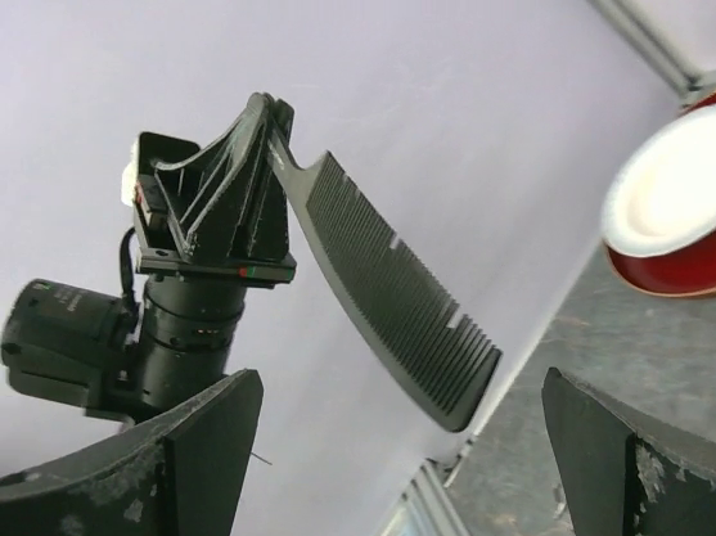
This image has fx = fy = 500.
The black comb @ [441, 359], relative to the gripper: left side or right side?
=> right
